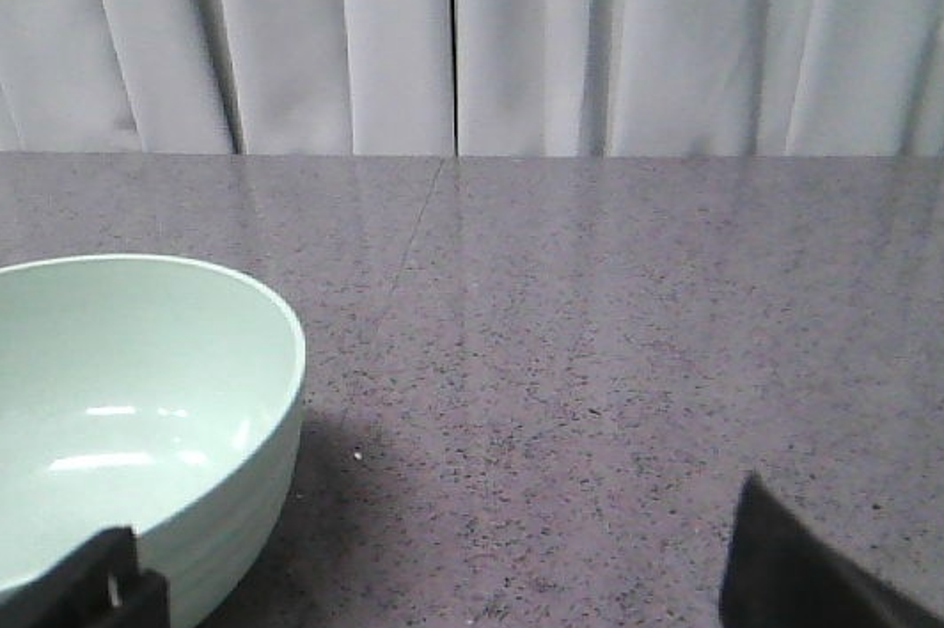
Input: Please estimate how far the bowl lies ahead of the gripper tips along its pointing axis. Use a full sentence. Answer "n/a" if you can't see it.
Output: In the gripper's forward direction, the gap from the tips to the bowl measures 0.254 m.
